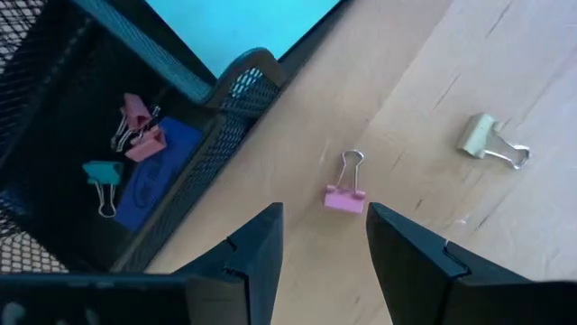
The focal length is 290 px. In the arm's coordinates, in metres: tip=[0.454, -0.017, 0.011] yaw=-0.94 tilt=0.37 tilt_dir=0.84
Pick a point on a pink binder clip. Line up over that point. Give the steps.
Pink binder clip: pixel (345, 195)
Going straight down, the gripper lands at: (317, 211)
Error right in the picture ≈ 0.011 m
Error up in the picture ≈ 0.007 m
Picture right, in the arm's axes = (cos(yaw), sin(yaw)) = (cos(-0.94), sin(-0.94)) = (0.590, -0.808)
Picture up, in the arm's axes = (-sin(yaw), cos(yaw)) = (0.808, 0.590)
Move = error right · picture right + error up · picture up = 0.011 · (0.590, -0.808) + 0.007 · (0.808, 0.590) = (0.012, -0.005) m
Target = tip + move = (0.454, -0.017) + (0.012, -0.005) = (0.466, -0.022) m
Length of the move = √(0.012² + (-0.005)²) = 0.013 m
Already lined up (within 0.02 m)? 0.013 < 0.02, so yes
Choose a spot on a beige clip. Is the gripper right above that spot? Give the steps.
Beige clip: pixel (488, 143)
Going straight down, the gripper lands at: (317, 211)
Error right in the picture ≈ 0.069 m
Error up in the picture ≈ 0.028 m
Picture right, in the arm's axes = (cos(yaw), sin(yaw)) = (cos(-0.94), sin(-0.94)) = (0.590, -0.808)
Picture up, in the arm's axes = (-sin(yaw), cos(yaw)) = (0.808, 0.590)
Move = error right · picture right + error up · picture up = 0.069 · (0.590, -0.808) + 0.028 · (0.808, 0.590) = (0.063, -0.039) m
Target = tip + move = (0.454, -0.017) + (0.063, -0.039) = (0.517, -0.056) m
Length of the move = √(0.063² + (-0.039)²) = 0.074 m
Lined up (within 0.02 m)? 0.074 ≥ 0.02, so no
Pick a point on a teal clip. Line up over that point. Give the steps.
Teal clip: pixel (102, 176)
Going straight down, the gripper lands at: (317, 211)
Error right in the picture ≈ -0.094 m
Error up in the picture ≈ 0.015 m
Picture right, in the arm's axes = (cos(yaw), sin(yaw)) = (cos(-0.94), sin(-0.94)) = (0.590, -0.808)
Picture up, in the arm's axes = (-sin(yaw), cos(yaw)) = (0.808, 0.590)
Move = error right · picture right + error up · picture up = -0.094 · (0.590, -0.808) + 0.015 · (0.808, 0.590) = (-0.043, 0.085) m
Target = tip + move = (0.454, -0.017) + (-0.043, 0.085) = (0.411, 0.068) m
Length of the move = √((-0.043)² + 0.085²) = 0.095 m
Already lined up (within 0.02 m)? 0.095 ≥ 0.02, so no
